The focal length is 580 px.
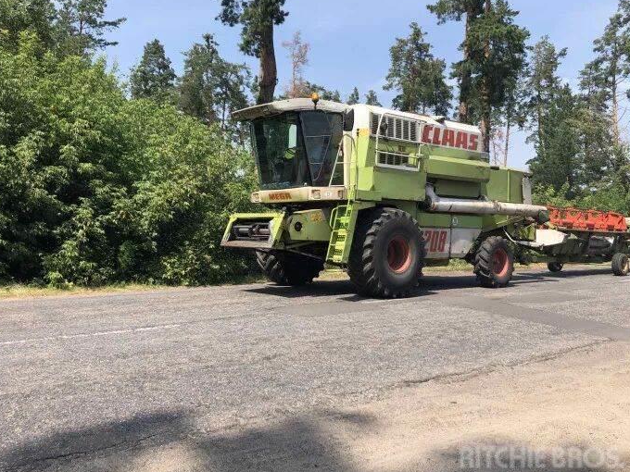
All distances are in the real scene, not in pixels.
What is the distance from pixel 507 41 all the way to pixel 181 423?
26.3 m

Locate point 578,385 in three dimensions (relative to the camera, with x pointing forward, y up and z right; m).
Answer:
(5.42, -1.40, 2.46)

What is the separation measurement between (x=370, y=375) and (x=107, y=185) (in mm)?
9110

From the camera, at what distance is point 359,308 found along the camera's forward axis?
9.17m

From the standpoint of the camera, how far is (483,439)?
159 inches

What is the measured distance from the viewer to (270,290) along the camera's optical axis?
11.8 meters

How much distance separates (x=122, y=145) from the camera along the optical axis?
14.0 meters

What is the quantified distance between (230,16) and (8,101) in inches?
482

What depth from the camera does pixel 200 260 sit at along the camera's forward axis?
13.0m

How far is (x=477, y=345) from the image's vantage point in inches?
270

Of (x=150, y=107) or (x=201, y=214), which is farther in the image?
(x=150, y=107)

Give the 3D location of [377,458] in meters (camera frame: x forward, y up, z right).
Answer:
(3.67, -1.41, 0.40)

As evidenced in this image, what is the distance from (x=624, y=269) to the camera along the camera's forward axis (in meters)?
16.9

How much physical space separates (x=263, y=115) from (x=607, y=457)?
8682 millimetres

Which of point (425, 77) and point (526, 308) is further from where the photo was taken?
point (425, 77)

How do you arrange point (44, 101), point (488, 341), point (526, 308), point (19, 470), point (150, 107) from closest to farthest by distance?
point (19, 470) < point (488, 341) < point (526, 308) < point (44, 101) < point (150, 107)

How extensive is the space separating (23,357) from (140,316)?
2.41 m

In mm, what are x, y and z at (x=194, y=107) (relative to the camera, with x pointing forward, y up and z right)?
(51670, 11425, -10763)

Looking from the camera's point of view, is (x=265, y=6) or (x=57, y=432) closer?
(x=57, y=432)

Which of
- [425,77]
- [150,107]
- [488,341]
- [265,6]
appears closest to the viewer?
[488,341]

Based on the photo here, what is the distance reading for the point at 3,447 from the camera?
11.9 ft

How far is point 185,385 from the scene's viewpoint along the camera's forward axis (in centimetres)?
492

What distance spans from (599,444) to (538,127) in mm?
63353
